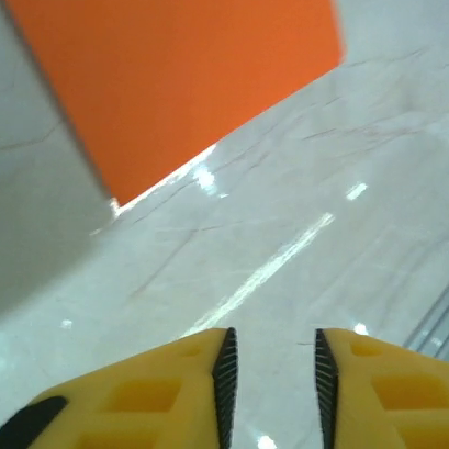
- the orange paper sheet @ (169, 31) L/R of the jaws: left
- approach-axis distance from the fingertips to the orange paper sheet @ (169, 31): 4.5cm
